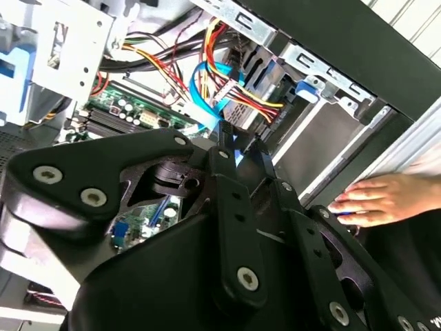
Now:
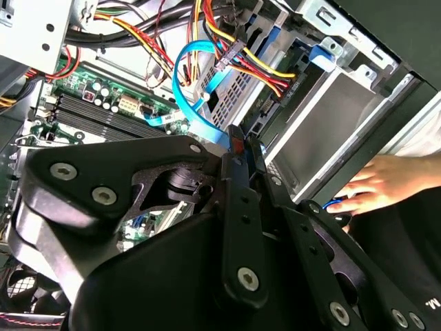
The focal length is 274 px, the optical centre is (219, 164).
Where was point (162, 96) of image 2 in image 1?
[179, 111]
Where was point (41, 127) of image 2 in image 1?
[74, 136]
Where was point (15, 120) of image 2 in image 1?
[54, 128]
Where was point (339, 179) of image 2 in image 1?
[330, 194]
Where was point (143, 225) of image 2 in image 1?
[158, 226]
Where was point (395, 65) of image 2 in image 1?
[373, 99]
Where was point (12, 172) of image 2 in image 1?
hidden
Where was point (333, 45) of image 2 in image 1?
[316, 81]
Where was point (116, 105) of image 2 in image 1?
[138, 118]
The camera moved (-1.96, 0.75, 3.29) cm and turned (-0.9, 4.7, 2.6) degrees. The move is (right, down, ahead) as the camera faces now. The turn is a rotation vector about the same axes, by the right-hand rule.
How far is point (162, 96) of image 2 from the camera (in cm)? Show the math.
Same point in image 1: (179, 111)
Lens distortion: small
Without the rotation = (179, 111) rotated by (0.9, -4.7, -2.6) degrees = (153, 108)
Disparity in y = 108 - 96 = 12 px
Pixels from centre = 108 - 164 = -56 px
Depth = (focal length × move down - pixels from centre × move ahead) / disparity = (274 × 0.75 - (-56) × 3.29) / 12 = (205.5 - (-184.24)) / 12 = 389.74 / 12 = 32.5 cm
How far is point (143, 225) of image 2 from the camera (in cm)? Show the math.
Same point in image 1: (158, 226)
Lens distortion: small
Without the rotation = (158, 226) rotated by (0.9, -4.7, -2.6) degrees = (137, 226)
Disparity in x = 137 - 143 = -6 px, too small to triangulate
Depth ≈ 42.8 cm
